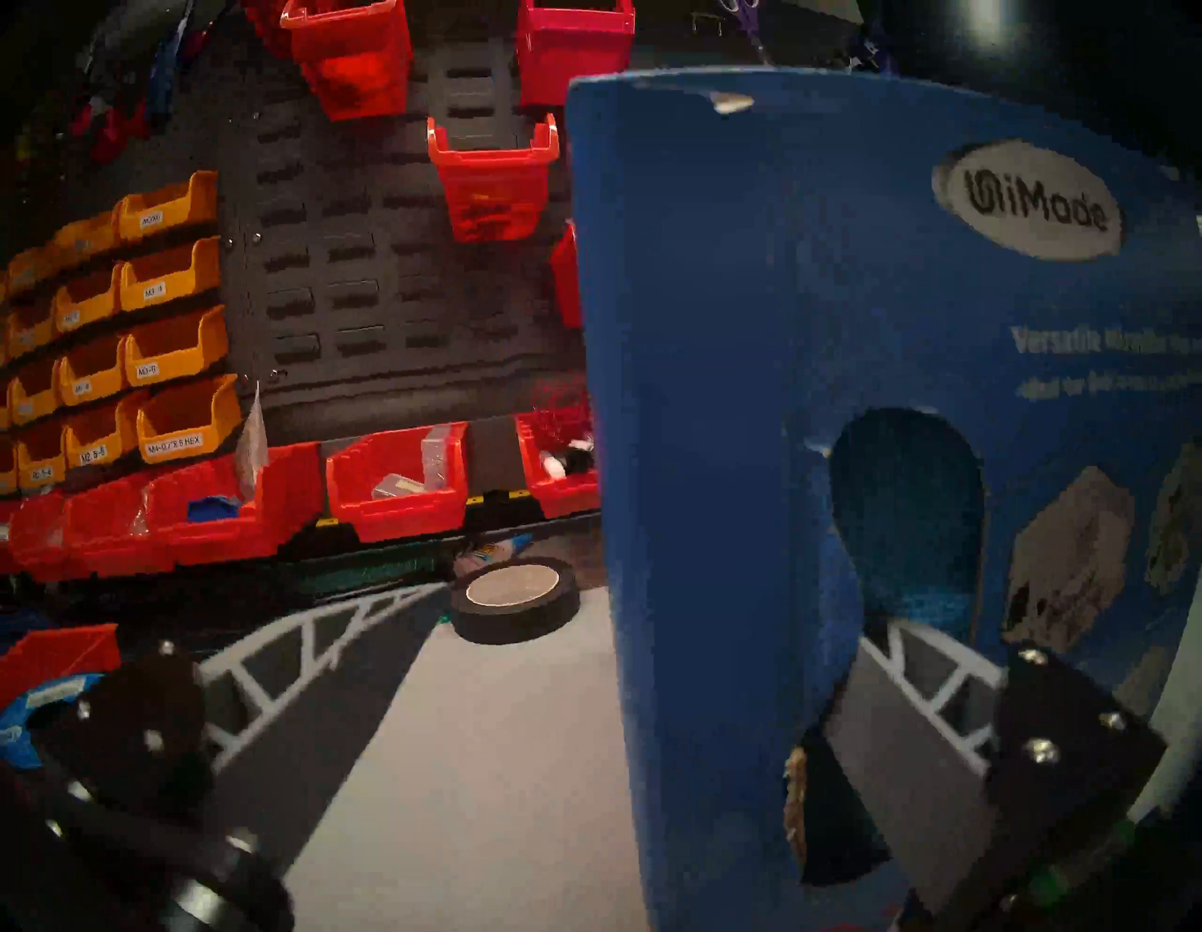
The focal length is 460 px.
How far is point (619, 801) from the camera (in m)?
0.196
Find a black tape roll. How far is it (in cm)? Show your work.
Location: (515, 600)
Edges: (452, 617), (577, 585)
Size in pixels = √((577 - 452)² + (617 - 585)²) = 129 px
Actual size ≈ 10.3 cm
Distance = focal length × actual size / size in pixels = 460 × 10.3 / 129 = 36.7 cm
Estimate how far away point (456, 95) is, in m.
0.454
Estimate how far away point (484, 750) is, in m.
0.235
